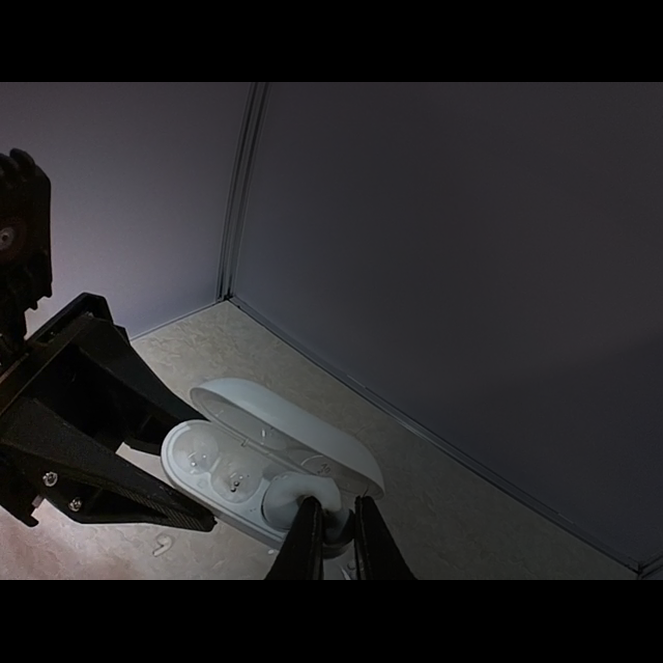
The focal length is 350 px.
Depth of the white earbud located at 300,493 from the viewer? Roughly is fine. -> 89 millimeters
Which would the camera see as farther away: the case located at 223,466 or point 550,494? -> point 550,494
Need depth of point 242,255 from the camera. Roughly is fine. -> 775 millimeters
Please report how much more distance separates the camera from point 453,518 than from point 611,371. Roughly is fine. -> 72 millimeters
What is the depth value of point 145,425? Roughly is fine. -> 141 millimeters
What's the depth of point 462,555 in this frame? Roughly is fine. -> 434 millimeters
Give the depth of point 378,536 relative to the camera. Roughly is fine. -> 70 millimeters
